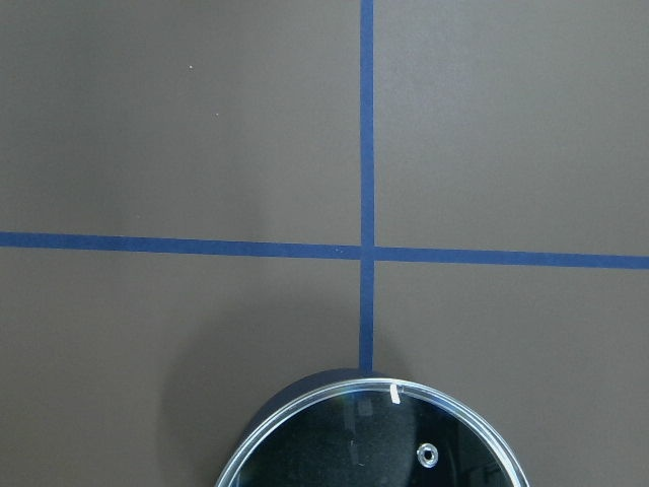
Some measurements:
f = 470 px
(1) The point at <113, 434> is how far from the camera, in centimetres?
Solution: ~31.0 centimetres.
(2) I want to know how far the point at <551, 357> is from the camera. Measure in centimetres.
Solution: ~34.6 centimetres.
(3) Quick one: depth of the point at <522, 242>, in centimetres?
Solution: ~35.4 centimetres.
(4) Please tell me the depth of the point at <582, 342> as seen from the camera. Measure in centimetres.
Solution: ~35.0 centimetres.
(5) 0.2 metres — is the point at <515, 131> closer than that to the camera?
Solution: No.
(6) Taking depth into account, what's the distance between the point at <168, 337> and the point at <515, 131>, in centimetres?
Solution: ~29.8 centimetres.
